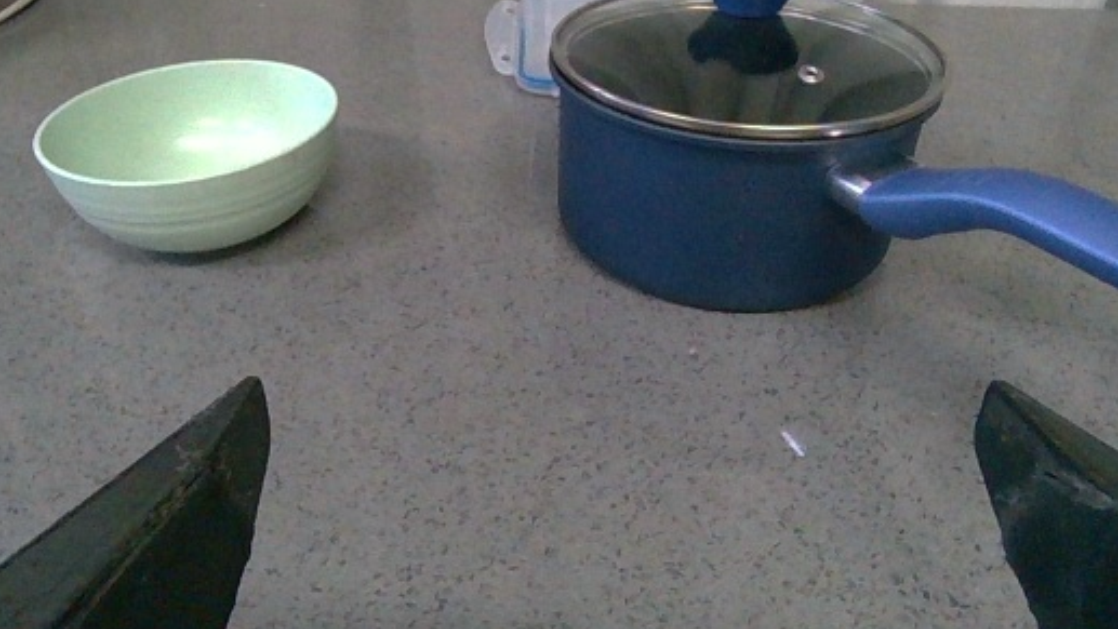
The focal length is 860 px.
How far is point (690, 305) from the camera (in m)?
0.37
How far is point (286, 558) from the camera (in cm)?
26.1
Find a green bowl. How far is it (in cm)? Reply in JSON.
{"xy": [191, 156], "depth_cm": 45.5}
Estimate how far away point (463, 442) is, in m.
0.30
